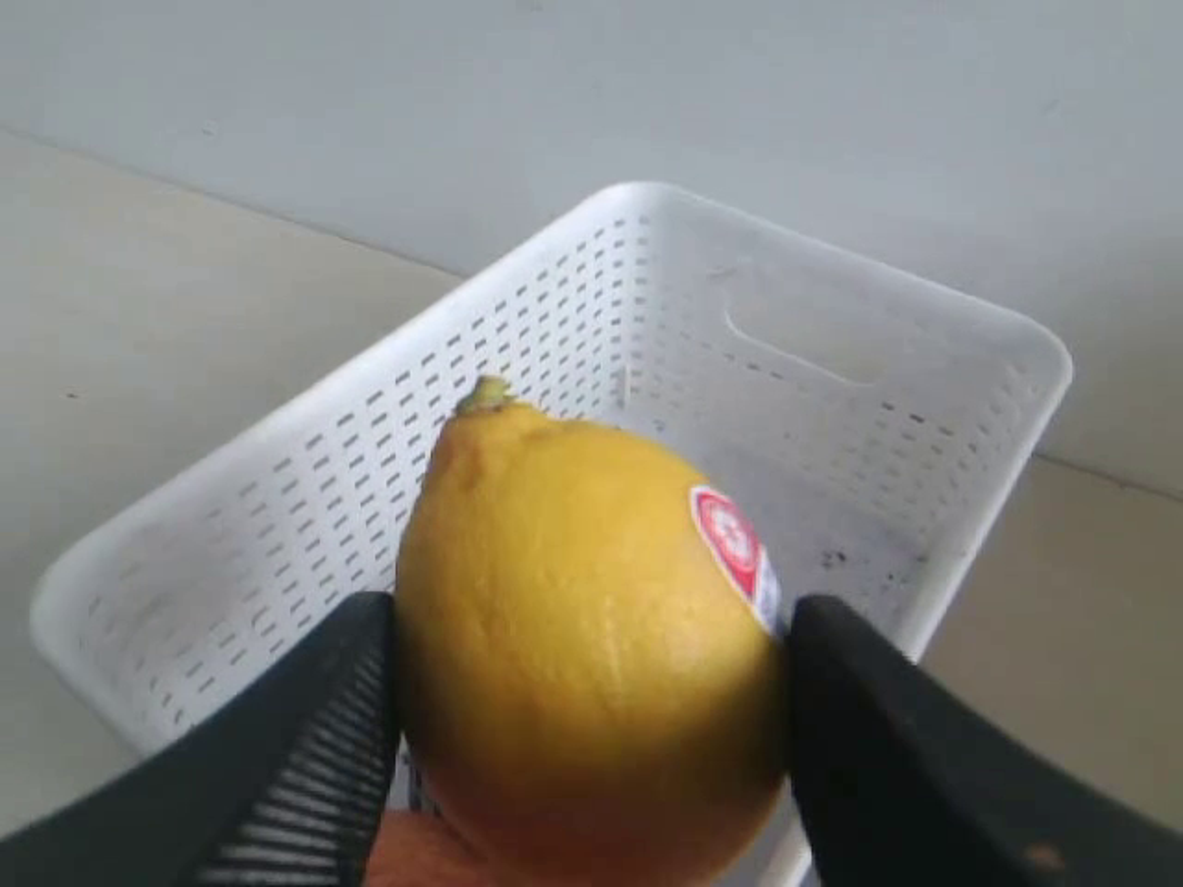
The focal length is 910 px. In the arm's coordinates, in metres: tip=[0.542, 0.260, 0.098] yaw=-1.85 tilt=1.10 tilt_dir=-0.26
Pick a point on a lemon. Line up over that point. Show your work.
Lemon: at (594, 647)
Spot straight below the gripper: (600, 661)
Error right in the picture ~ -0.001 m
Error up in the picture ~ -0.012 m
Picture right, in the arm's axes = (cos(yaw), sin(yaw)) = (cos(-1.85), sin(-1.85)) = (-0.276, -0.961)
Picture up, in the arm's axes = (-sin(yaw), cos(yaw)) = (0.961, -0.276)
Move = error right * picture right + error up * picture up = -0.001 * (-0.276, -0.961) + (-0.012) * (0.961, -0.276) = (-0.011, 0.004) m
Goal = tip + move = (0.542, 0.260) + (-0.011, 0.004) = (0.531, 0.264) m
Length of the move = sqrt((-0.011)**2 + 0.004**2) = 0.012 m
Already lined up (within 0.02 m)? 0.012 < 0.02, so yes
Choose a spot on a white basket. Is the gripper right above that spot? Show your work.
White basket: at (775, 368)
Spot straight below the gripper: (600, 661)
Error right in the picture ~ 0.059 m
Error up in the picture ~ 0.155 m
Picture right, in the arm's axes = (cos(yaw), sin(yaw)) = (cos(-1.85), sin(-1.85)) = (-0.276, -0.961)
Picture up, in the arm's axes = (-sin(yaw), cos(yaw)) = (0.961, -0.276)
Move = error right * picture right + error up * picture up = 0.059 * (-0.276, -0.961) + 0.155 * (0.961, -0.276) = (0.133, -0.099) m
Goal = tip + move = (0.542, 0.260) + (0.133, -0.099) = (0.675, 0.161) m
Length of the move = sqrt(0.133**2 + (-0.099)**2) = 0.166 m
Lined up (within 0.02 m)? 0.166 >= 0.02, so no
